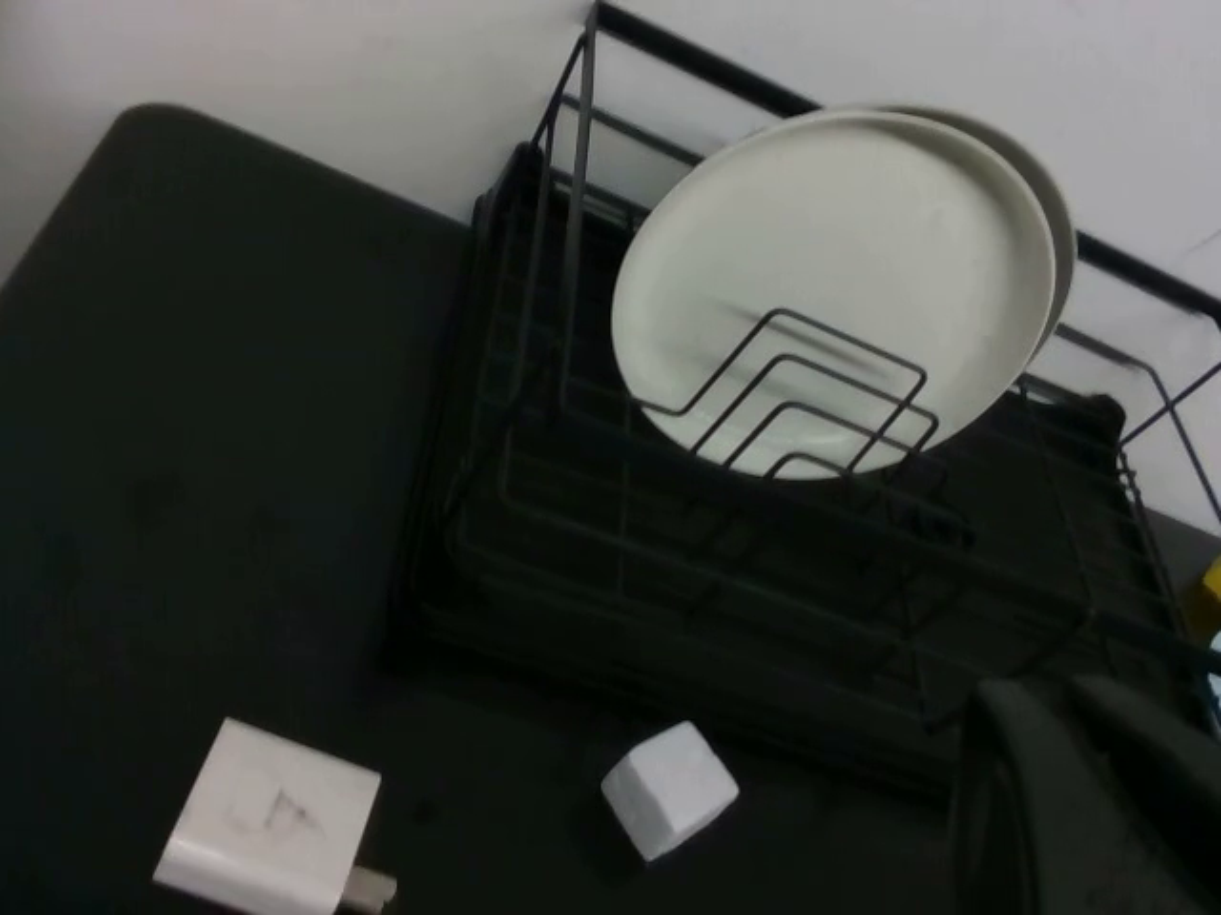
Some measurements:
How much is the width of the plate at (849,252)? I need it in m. The real-world width of the plate at (849,252) is close to 0.202 m.
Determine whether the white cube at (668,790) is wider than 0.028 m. Yes
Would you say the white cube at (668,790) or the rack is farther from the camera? Between the white cube at (668,790) and the rack, the greater distance from the camera belongs to the rack.
